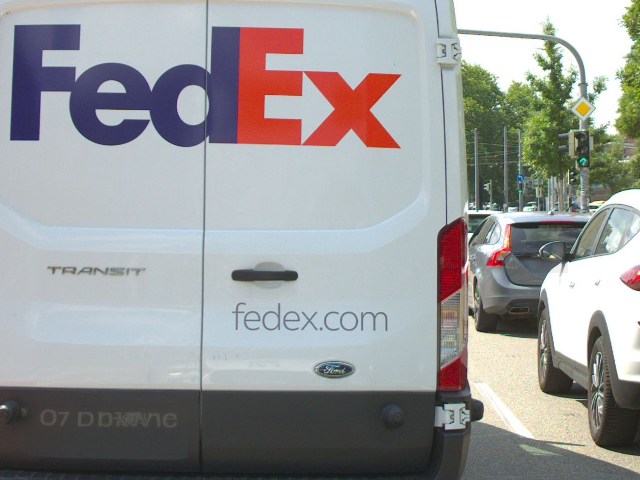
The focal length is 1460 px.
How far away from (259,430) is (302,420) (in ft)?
0.55

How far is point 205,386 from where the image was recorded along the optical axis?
5208 mm

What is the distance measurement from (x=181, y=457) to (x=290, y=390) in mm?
452

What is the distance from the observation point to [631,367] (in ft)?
28.8

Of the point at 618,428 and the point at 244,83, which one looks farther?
the point at 618,428

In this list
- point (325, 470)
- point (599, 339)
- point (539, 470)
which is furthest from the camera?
point (599, 339)

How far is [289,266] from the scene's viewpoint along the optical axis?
5242 mm

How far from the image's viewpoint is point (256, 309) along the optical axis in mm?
5242

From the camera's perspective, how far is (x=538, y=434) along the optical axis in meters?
9.95

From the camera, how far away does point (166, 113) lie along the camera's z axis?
529cm

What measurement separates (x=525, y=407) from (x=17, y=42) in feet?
22.4

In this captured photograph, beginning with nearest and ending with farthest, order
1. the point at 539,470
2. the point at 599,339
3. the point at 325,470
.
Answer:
the point at 325,470 < the point at 539,470 < the point at 599,339

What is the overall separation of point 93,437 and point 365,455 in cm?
98

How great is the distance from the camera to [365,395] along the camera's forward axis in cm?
522

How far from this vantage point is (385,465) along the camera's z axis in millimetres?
5225

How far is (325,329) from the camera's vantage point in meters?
5.22

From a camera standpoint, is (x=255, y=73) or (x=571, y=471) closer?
(x=255, y=73)

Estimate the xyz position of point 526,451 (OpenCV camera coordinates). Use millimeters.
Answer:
(1305, 1328, 9258)

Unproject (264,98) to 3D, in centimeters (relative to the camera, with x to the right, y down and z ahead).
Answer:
(-20, -51, 527)

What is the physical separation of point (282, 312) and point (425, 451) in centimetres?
71

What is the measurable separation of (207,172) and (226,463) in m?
1.03

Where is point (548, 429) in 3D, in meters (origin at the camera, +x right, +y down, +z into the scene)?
(1.60, 1.31, 10.22)
